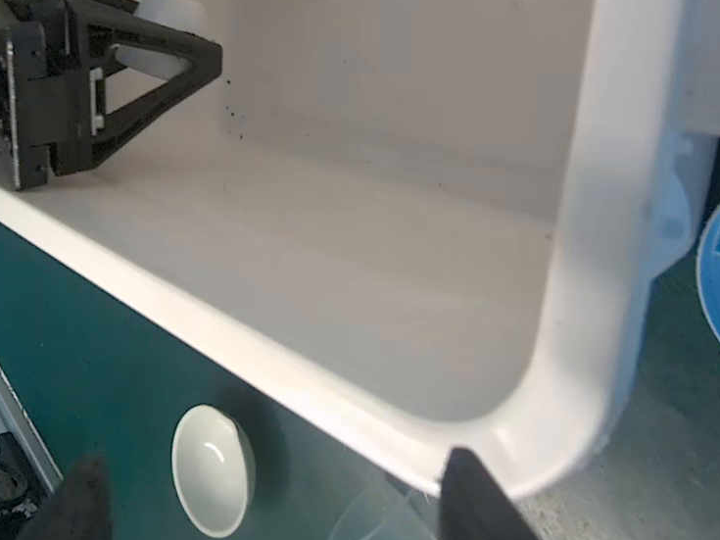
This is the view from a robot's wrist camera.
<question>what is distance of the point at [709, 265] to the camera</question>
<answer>roughly 255 mm</answer>
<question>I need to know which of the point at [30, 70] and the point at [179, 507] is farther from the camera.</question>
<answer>the point at [179, 507]</answer>
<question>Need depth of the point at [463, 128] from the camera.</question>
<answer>roughly 315 mm</answer>
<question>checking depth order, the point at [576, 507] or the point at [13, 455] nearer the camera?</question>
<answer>the point at [576, 507]</answer>
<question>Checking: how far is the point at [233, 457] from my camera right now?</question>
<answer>roughly 414 mm</answer>
